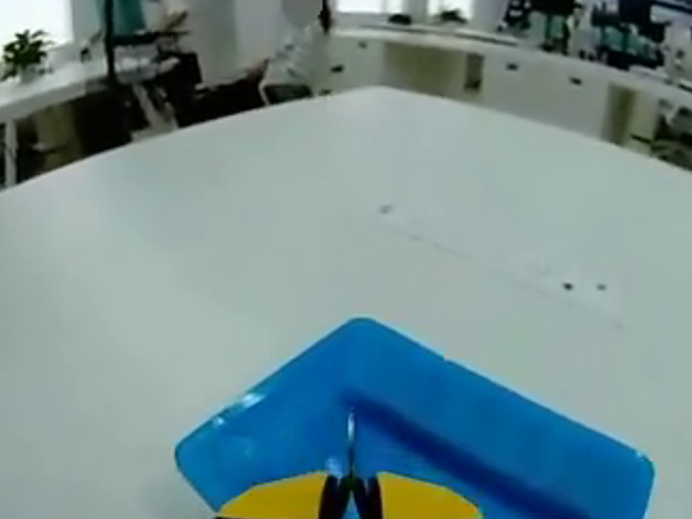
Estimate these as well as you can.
quick q: the point at [381, 340] farther from cam than the blue container at [515, 445]?
Answer: Yes
Check which of the point at [490, 511] and the point at [60, 317] is farther from the camera.
Answer: point at [60, 317]
